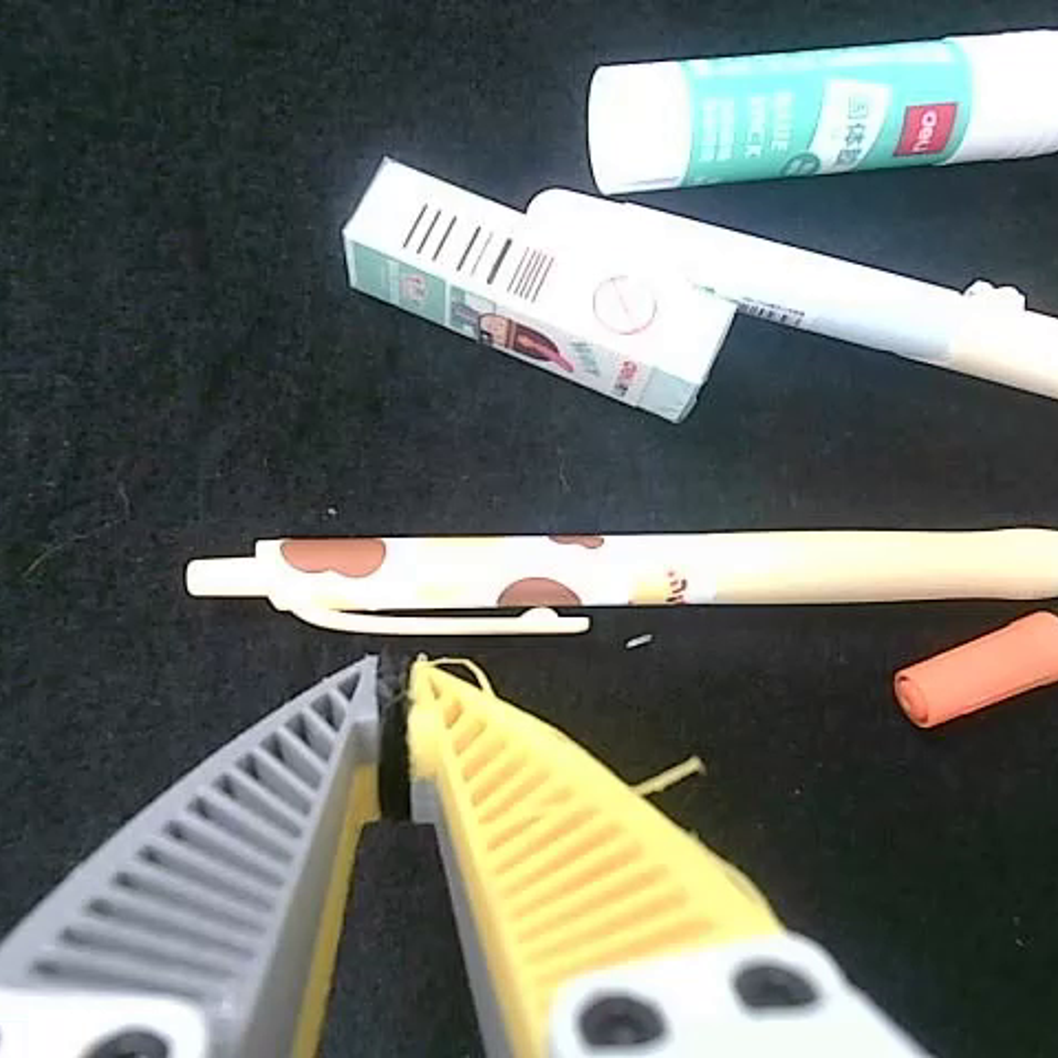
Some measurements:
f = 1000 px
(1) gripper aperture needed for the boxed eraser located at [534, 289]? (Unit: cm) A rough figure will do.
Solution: about 2cm
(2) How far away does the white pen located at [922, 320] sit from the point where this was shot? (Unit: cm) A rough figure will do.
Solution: about 17cm
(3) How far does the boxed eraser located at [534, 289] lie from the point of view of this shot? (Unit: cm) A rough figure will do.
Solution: about 16cm
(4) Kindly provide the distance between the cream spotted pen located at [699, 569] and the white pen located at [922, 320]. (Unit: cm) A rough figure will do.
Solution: about 6cm
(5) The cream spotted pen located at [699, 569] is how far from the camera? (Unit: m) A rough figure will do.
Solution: about 0.16m
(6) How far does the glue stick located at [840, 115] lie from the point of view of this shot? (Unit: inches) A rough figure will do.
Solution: about 7in
